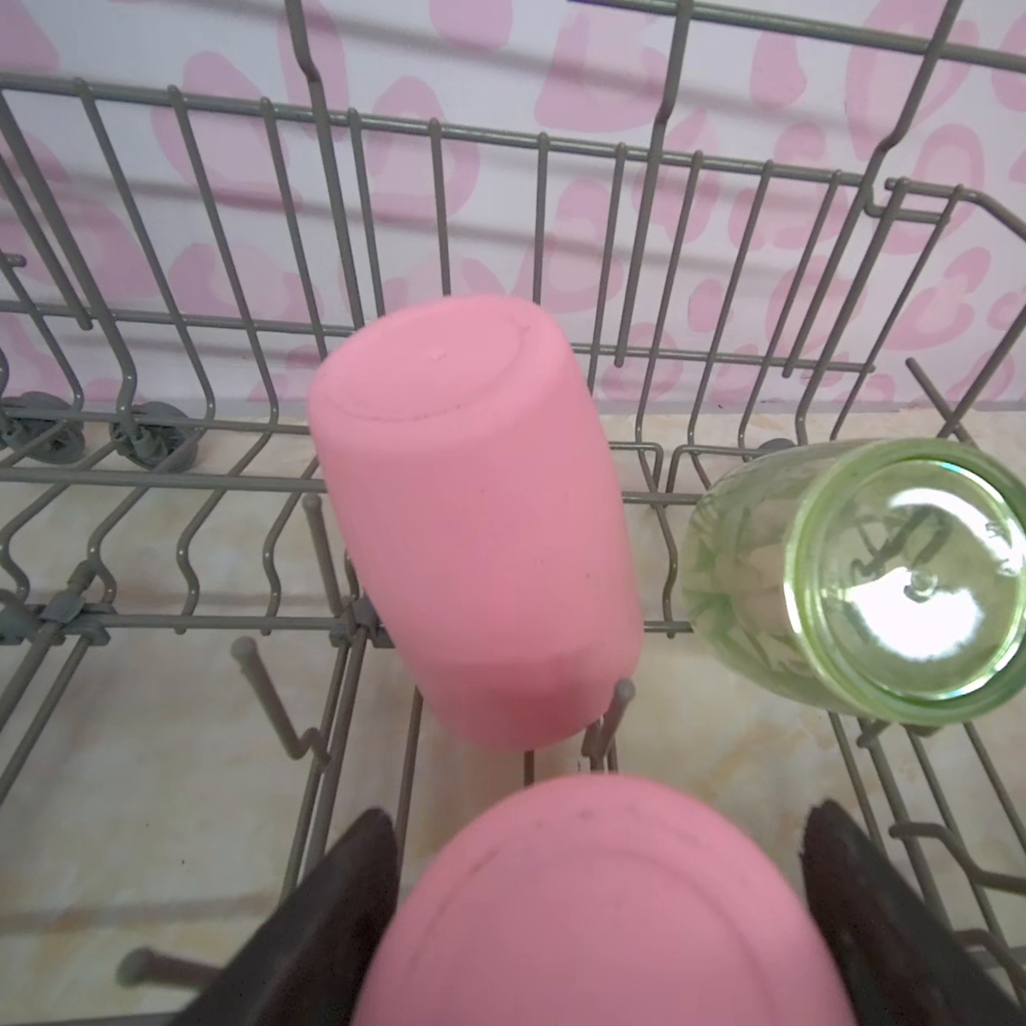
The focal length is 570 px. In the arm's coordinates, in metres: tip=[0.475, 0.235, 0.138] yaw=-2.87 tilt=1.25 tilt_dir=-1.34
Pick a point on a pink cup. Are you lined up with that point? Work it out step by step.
Pink cup: at (603, 916)
Spot straight below the gripper: (587, 844)
Error right in the image ≈ -0.001 m
Error up in the image ≈ -0.013 m
Image right, in the arm's axes = (cos(yaw), sin(yaw)) = (cos(-2.87), sin(-2.87)) = (-0.963, -0.268)
Image up, in the arm's axes = (-sin(yaw), cos(yaw)) = (0.268, -0.963)
Move = error right · image right + error up · image up = -0.001 · (-0.963, -0.268) + (-0.013) · (0.268, -0.963) = (-0.003, 0.013) m
Goal = tip + move = (0.475, 0.235) + (-0.003, 0.013) = (0.472, 0.248) m
Distance to move = √((-0.003)² + 0.013²) = 0.013 m
Lined up (within 0.02 m)? 0.013 < 0.02, so yes
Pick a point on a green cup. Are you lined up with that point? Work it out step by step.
Green cup: at (923, 569)
Spot straight below the gripper: (587, 844)
Error right in the image ≈ 0.077 m
Error up in the image ≈ 0.054 m
Image right, in the arm's axes = (cos(yaw), sin(yaw)) = (cos(-2.87), sin(-2.87)) = (-0.963, -0.268)
Image up, in the arm's axes = (-sin(yaw), cos(yaw)) = (0.268, -0.963)
Move = error right · image right + error up · image up = 0.077 · (-0.963, -0.268) + 0.054 · (0.268, -0.963) = (-0.060, -0.073) m
Goal = tip + move = (0.475, 0.235) + (-0.060, -0.073) = (0.415, 0.162) m
Distance to move = √((-0.060)² + (-0.073)²) = 0.094 m
Lined up (within 0.02 m)? 0.094 ≥ 0.02, so no
